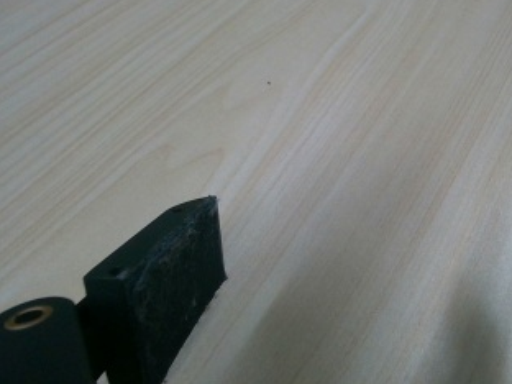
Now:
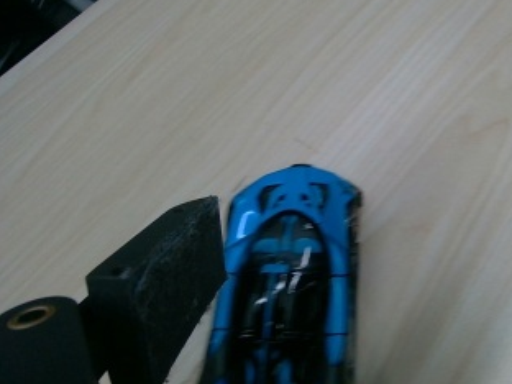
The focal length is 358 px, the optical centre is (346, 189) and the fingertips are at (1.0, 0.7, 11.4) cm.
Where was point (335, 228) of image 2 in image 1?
out of view
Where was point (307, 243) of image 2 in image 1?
out of view
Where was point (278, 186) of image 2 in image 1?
out of view
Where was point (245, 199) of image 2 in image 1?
out of view
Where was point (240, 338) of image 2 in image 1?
out of view
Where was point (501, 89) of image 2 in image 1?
[226, 108]
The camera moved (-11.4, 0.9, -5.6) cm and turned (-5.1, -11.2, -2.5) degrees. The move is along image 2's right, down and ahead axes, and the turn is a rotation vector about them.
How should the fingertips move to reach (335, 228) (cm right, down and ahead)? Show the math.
Match in image 1: out of view, so can't triangulate
Estimated depth ≈ 17.2 cm
Right of the camera = (x − centre x) × depth / focal length = (335 − 346) × 17.2 / 358 = -0.5 cm
Down from the camera = (y − centre y) × depth / focal length = (228 − 189) × 17.2 / 358 = 1.9 cm
From the fingertips = (right, down, depth) − fingertips = (-0.5, 1.9, 17.2) − (1.0, 0.7, 11.4) = (-1.5, 1.2, 5.8) cm
Between the fingers? no
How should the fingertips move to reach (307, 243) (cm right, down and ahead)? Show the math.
Match in image 1: out of view, so can't triangulate
Estimated depth ≈ 16.7 cm
Right of the camera = (x − centre x) × depth / focal length = (307 − 346) × 16.7 / 358 = -1.8 cm
Down from the camera = (y − centre y) × depth / focal length = (243 − 189) × 16.7 / 358 = 2.5 cm
From the fingertips = (right, down, depth) − fingertips = (-1.8, 2.5, 16.7) − (1.0, 0.7, 11.4) = (-2.8, 1.8, 5.3) cm
Between the fingers? no
